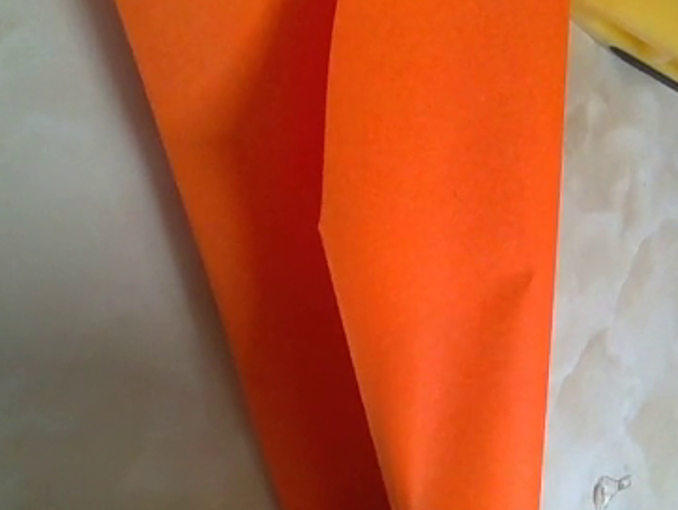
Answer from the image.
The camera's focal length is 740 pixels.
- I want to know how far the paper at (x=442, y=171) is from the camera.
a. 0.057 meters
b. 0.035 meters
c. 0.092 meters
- c.
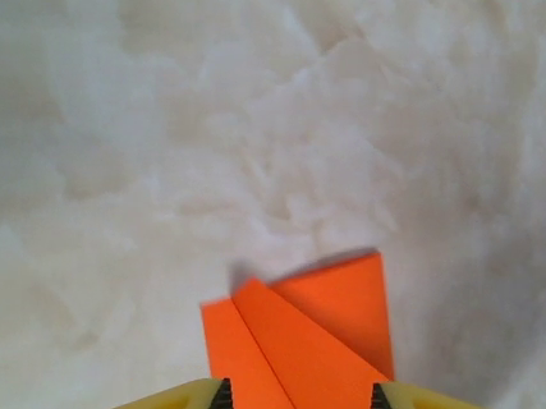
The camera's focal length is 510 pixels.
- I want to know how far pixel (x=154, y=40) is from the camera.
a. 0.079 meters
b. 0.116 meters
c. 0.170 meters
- c.
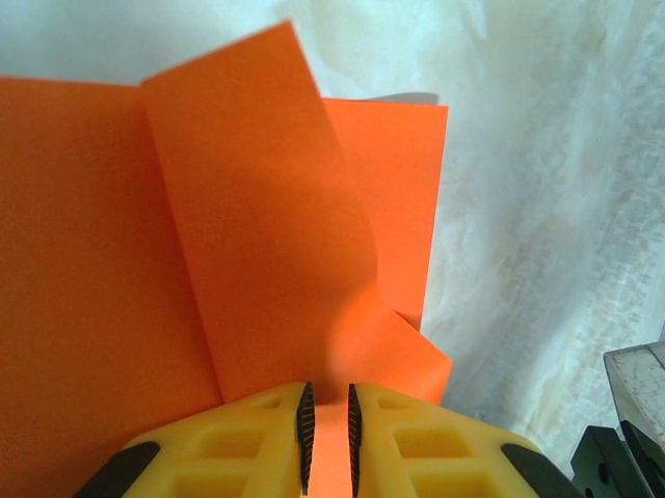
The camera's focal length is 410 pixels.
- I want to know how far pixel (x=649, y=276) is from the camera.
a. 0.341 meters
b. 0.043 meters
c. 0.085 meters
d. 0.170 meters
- a.
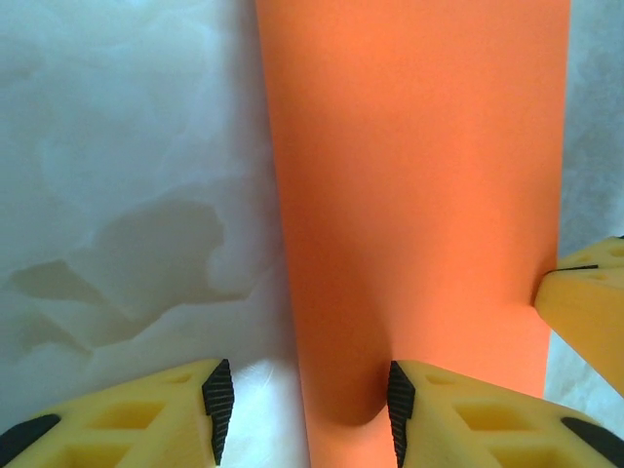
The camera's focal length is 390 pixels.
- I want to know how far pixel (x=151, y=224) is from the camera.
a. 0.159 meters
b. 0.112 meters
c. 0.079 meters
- c.
